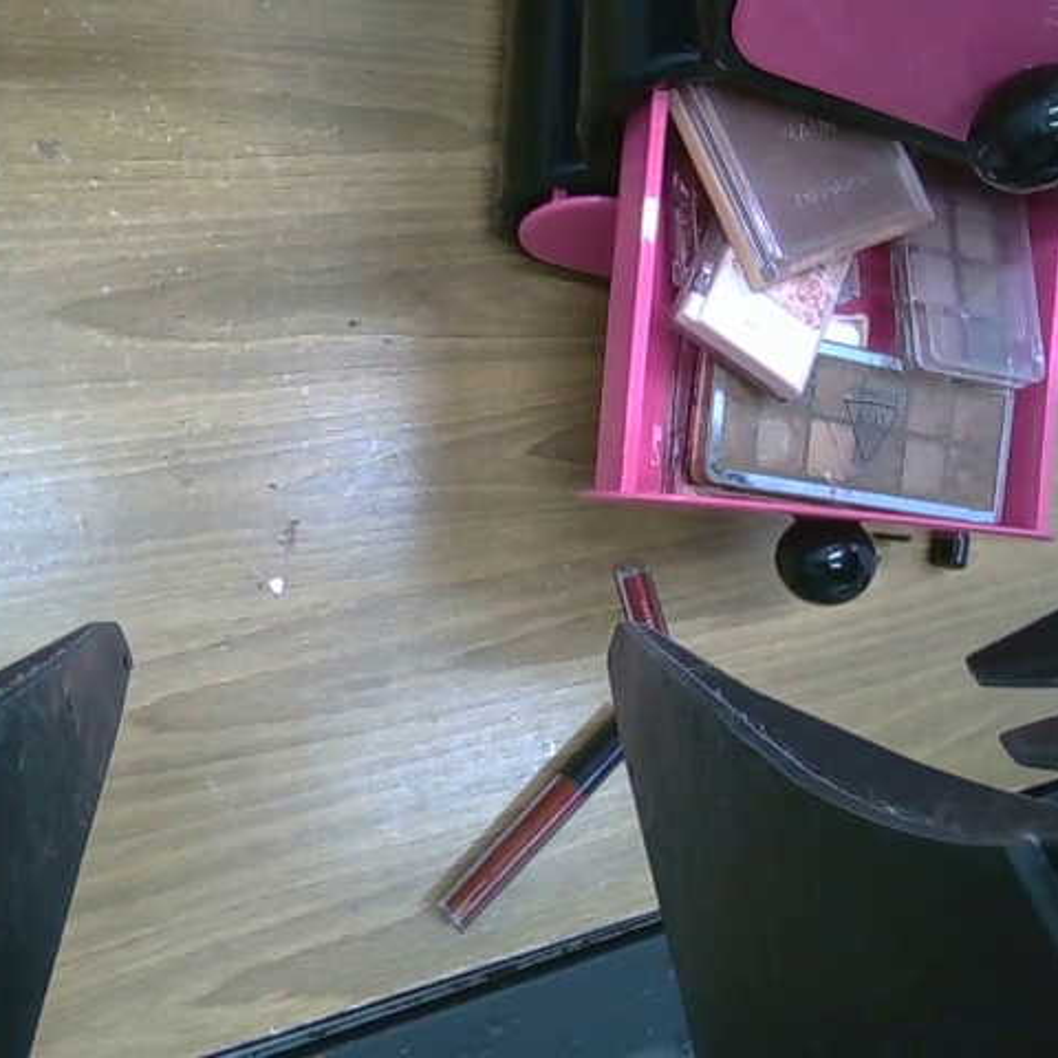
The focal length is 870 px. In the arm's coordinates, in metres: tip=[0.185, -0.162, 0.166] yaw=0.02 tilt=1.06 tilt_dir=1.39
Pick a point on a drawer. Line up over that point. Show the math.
Drawer: at (620, 236)
Spot straight below the gripper: (231, 659)
Offset right in the image ≈ 0.100 m
Offset up in the image ≈ 0.126 m
Image right, in the arm's axes = (cos(yaw), sin(yaw)) = (cos(0.02), sin(0.02)) = (1.000, 0.020)
Image up, in the arm's axes = (-sin(yaw), cos(yaw)) = (-0.020, 1.000)
Move = offset right * image right + offset up * image up = 0.100 * (1.000, 0.020) + 0.126 * (-0.020, 1.000) = (0.097, 0.128) m
Target = tip + move = (0.185, -0.162) + (0.097, 0.128) = (0.282, -0.034) m
Distance to move = sqrt(0.097^2 + 0.128^2) = 0.161 m
Already lined up (within 0.02 m)? 0.161 >= 0.02, so no
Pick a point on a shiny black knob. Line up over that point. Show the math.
Shiny black knob: at (1037, 131)
Spot straight below the gripper: (231, 659)
Offset right in the image ≈ 0.174 m
Offset up in the image ≈ 0.132 m
Image right, in the arm's axes = (cos(yaw), sin(yaw)) = (cos(0.02), sin(0.02)) = (1.000, 0.020)
Image up, in the arm's axes = (-sin(yaw), cos(yaw)) = (-0.020, 1.000)
Move = offset right * image right + offset up * image up = 0.174 * (1.000, 0.020) + 0.132 * (-0.020, 1.000) = (0.171, 0.135) m
Target = tip + move = (0.185, -0.162) + (0.171, 0.135) = (0.356, -0.027) m
Distance to move = sqrt(0.171^2 + 0.135^2) = 0.218 m
Already lined up (within 0.02 m)? 0.218 >= 0.02, so no
